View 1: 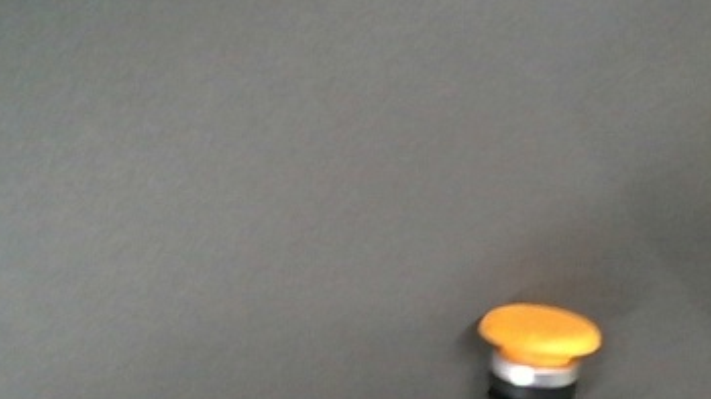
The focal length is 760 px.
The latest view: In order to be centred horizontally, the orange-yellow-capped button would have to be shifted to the left.
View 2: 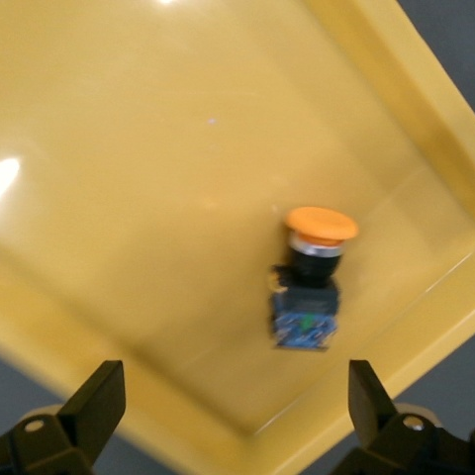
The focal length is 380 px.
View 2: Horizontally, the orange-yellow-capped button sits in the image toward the right.
